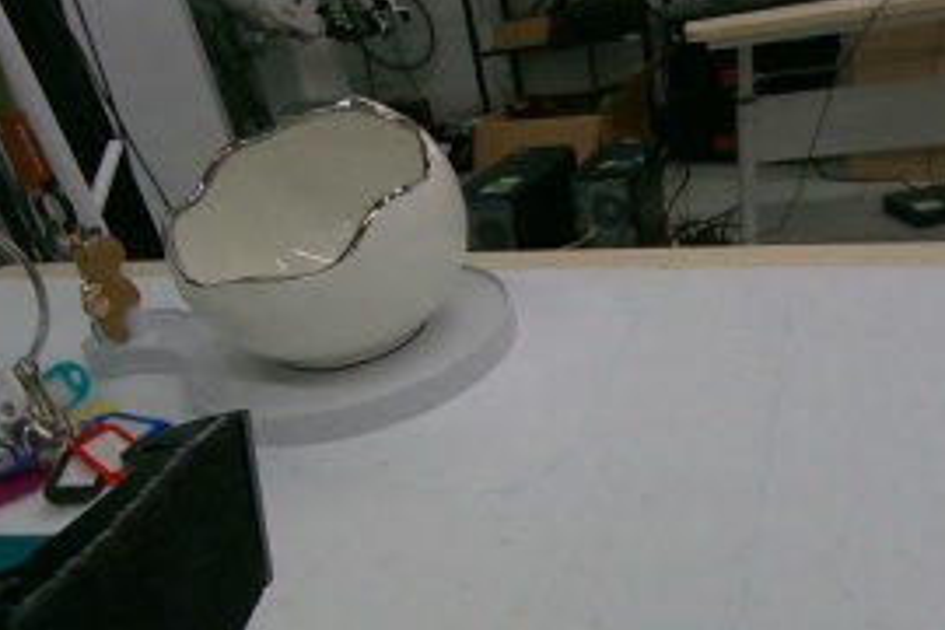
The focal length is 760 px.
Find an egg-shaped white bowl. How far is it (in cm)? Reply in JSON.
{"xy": [316, 225], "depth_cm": 39.2}
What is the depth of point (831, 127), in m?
1.681
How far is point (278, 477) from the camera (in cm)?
30.9
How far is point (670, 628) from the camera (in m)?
0.212
